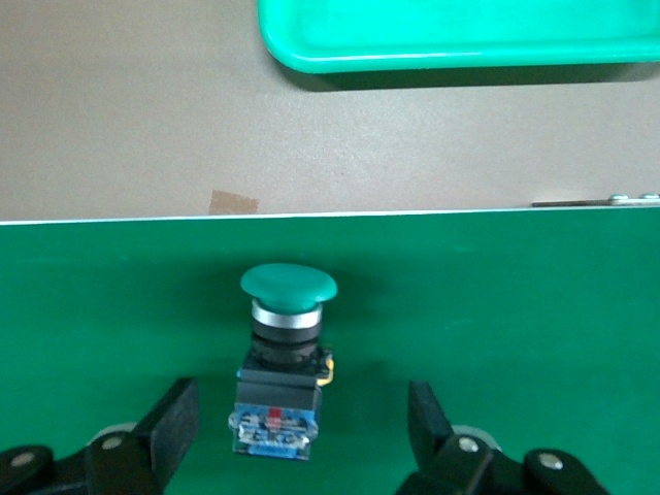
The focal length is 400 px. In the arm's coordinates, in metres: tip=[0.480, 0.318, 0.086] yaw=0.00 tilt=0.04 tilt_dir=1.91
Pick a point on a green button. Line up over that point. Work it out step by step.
Green button: at (284, 372)
Going straight down, the gripper lands at: (306, 394)
Offset right in the picture ≈ -0.008 m
Offset up in the picture ≈ 0.014 m
Picture right, in the arm's axes = (cos(yaw), sin(yaw)) = (cos(0.00), sin(0.00)) = (1.000, 0.000)
Picture up, in the arm's axes = (-sin(yaw), cos(yaw)) = (0.000, 1.000)
Move = offset right × picture right + offset up × picture up = -0.008 × (1.000, 0.000) + 0.014 × (0.000, 1.000) = (-0.008, 0.014) m
New position = tip + move = (0.480, 0.318) + (-0.008, 0.014) = (0.472, 0.332) m
Length of the move = √((-0.008)² + 0.014²) = 0.016 m
Lined up before the move (within 0.02 m)? 0.016 < 0.02, so yes
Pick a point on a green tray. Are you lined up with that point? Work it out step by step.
Green tray: at (454, 31)
Going straight down, the gripper lands at: (306, 394)
Offset right in the picture ≈ 0.084 m
Offset up in the picture ≈ 0.183 m
Picture right, in the arm's axes = (cos(yaw), sin(yaw)) = (cos(0.00), sin(0.00)) = (1.000, 0.000)
Picture up, in the arm's axes = (-sin(yaw), cos(yaw)) = (0.000, 1.000)
Move = offset right × picture right + offset up × picture up = 0.084 × (1.000, 0.000) + 0.183 × (0.000, 1.000) = (0.084, 0.183) m
New position = tip + move = (0.480, 0.318) + (0.084, 0.183) = (0.564, 0.501) m
Length of the move = √(0.084² + 0.183²) = 0.201 m
Lined up (within 0.02 m)? 0.201 ≥ 0.02, so no
